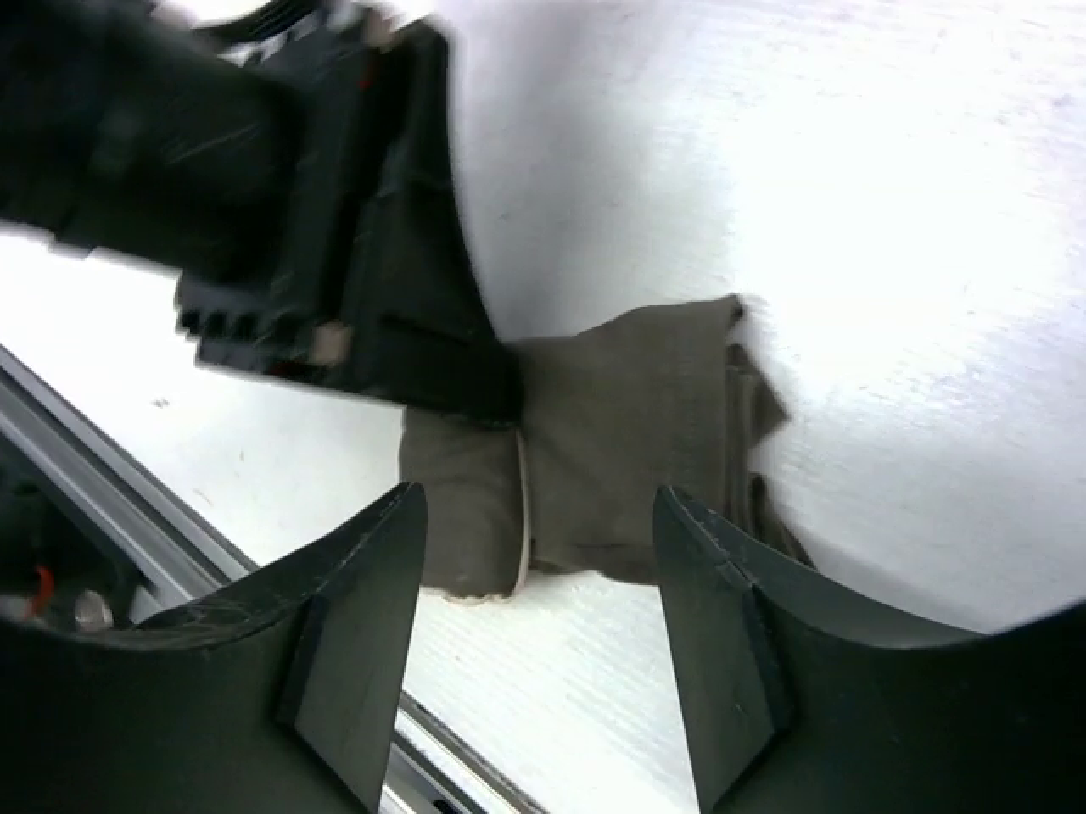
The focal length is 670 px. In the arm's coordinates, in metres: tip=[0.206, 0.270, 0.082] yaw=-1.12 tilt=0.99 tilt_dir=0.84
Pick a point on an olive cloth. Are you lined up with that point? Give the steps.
Olive cloth: pixel (642, 402)
Where the gripper would land if lowered vertically: (639, 468)
Error right in the picture ≈ 0.001 m
Error up in the picture ≈ 0.020 m
Picture right, in the arm's axes = (cos(yaw), sin(yaw)) = (cos(-1.12), sin(-1.12)) = (0.436, -0.900)
Picture up, in the arm's axes = (-sin(yaw), cos(yaw)) = (0.900, 0.436)
Move = error right · picture right + error up · picture up = 0.001 · (0.436, -0.900) + 0.020 · (0.900, 0.436) = (0.018, 0.008) m
Target = tip + move = (0.206, 0.270) + (0.018, 0.008) = (0.224, 0.278) m
Length of the move = √(0.018² + 0.008²) = 0.01970 m
Lined up (within 0.02 m)? 0.01970 < 0.02, so yes
